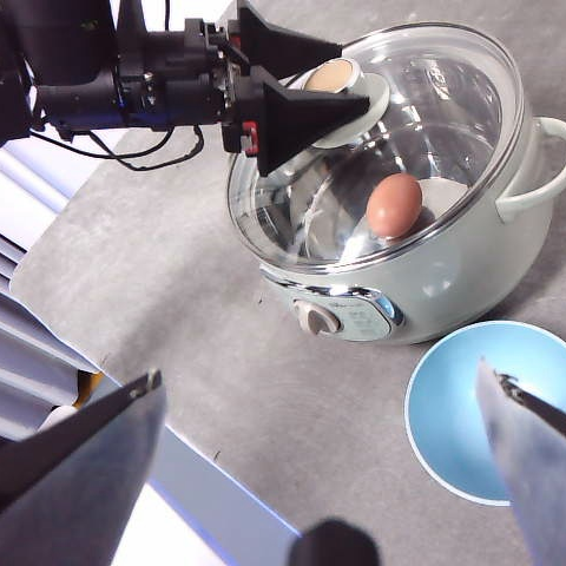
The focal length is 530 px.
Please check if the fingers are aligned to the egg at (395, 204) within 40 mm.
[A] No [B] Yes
A

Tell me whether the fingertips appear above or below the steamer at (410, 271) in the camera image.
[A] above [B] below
B

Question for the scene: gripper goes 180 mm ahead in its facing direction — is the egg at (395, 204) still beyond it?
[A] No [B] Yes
B

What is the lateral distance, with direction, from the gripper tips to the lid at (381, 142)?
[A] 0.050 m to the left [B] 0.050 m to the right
B

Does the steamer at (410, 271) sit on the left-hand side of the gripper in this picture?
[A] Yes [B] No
B

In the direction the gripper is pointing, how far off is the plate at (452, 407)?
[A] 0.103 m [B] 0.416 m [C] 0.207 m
C

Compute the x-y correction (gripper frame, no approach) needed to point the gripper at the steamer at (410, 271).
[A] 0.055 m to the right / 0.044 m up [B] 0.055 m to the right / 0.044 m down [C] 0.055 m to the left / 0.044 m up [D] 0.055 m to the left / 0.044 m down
B

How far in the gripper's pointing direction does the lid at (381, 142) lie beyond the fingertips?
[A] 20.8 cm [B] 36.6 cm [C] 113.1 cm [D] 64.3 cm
B

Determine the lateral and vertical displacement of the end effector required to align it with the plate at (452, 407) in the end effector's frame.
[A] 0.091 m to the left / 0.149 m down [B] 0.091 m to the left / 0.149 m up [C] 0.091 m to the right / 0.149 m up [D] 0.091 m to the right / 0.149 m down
D

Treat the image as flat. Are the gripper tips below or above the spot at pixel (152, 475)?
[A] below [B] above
B

